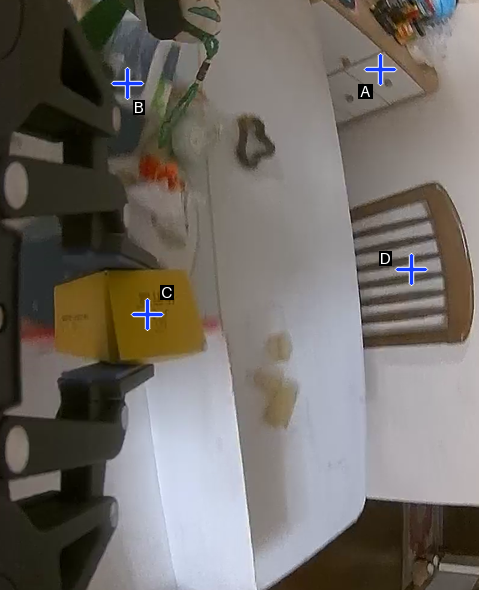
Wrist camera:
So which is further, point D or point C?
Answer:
Point D
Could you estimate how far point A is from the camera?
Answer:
Roughly 1108 mm
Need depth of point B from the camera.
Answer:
Roughly 402 mm
